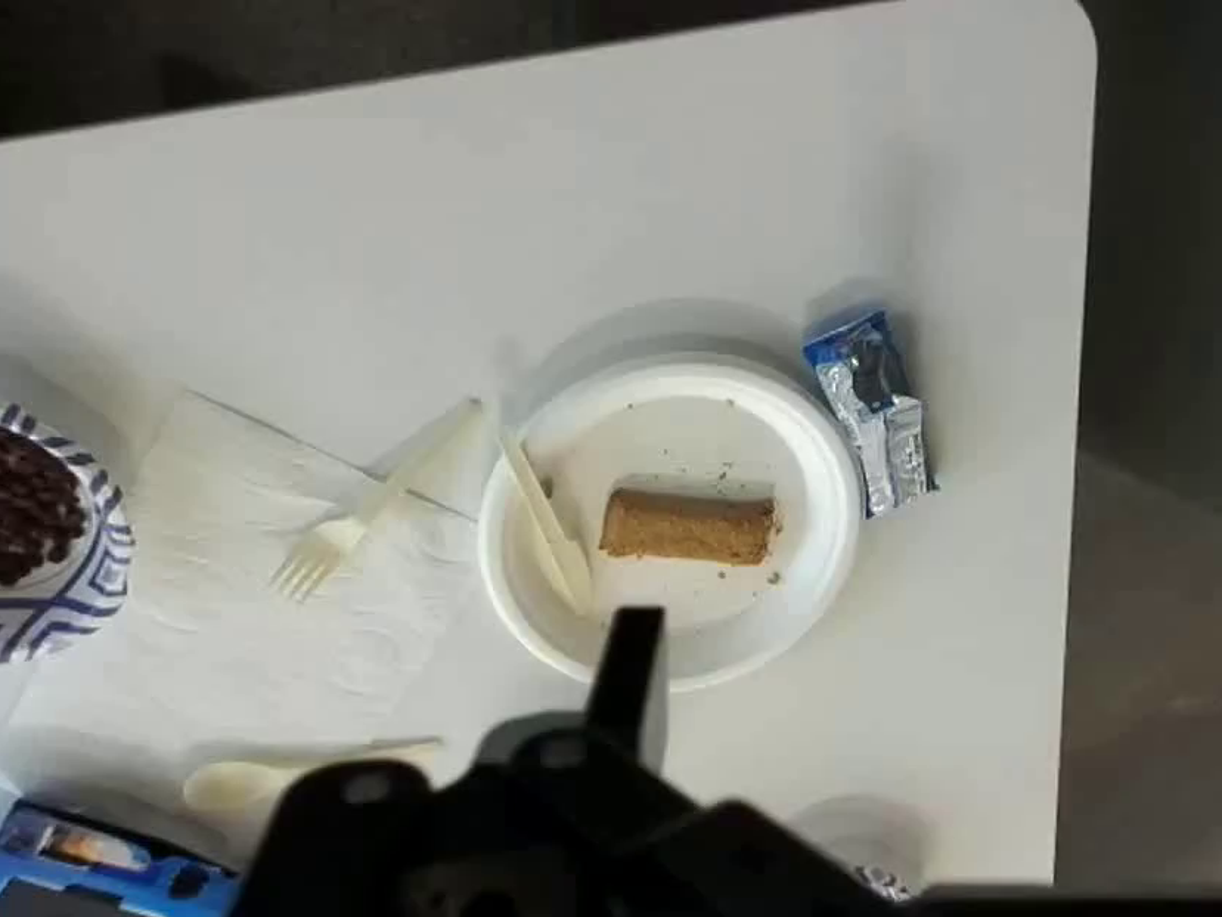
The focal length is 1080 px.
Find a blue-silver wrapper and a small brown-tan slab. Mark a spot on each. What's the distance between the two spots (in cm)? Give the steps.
Blue-silver wrapper: pixel (871, 408), depth ≈ 59.1 cm
Small brown-tan slab: pixel (689, 527), depth ≈ 61.7 cm
Offset across the image ≈ 12.0 cm
Depth offset = 61.7 − 59.1 = 2.6 cm
Straight-line distance = √(offset across the image² + depth offset²) = √(12.0² + 2.6²) = 12.3 cm
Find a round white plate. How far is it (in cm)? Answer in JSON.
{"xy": [839, 567], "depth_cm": 65.2}
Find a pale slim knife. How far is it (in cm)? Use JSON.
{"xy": [545, 524], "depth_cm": 59.3}
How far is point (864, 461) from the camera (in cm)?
61.6
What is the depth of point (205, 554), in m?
0.576
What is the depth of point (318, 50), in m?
1.096
